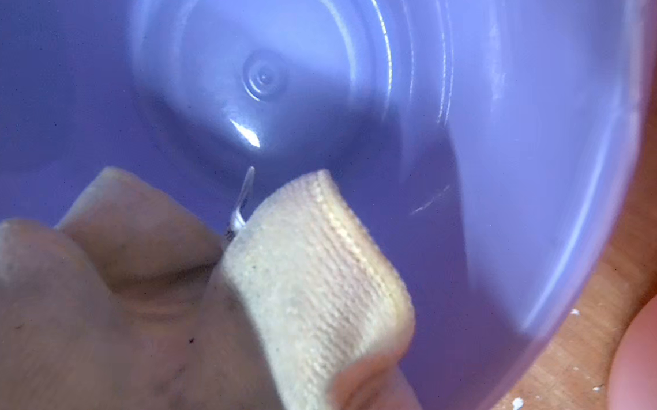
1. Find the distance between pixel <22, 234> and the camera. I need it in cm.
9.1 cm.
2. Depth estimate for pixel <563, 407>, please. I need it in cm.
22.5 cm.
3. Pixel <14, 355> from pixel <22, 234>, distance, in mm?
25 mm.
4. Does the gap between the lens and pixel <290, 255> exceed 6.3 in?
No.
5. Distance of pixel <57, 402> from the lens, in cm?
7.9 cm.
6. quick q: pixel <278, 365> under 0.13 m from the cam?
Yes.
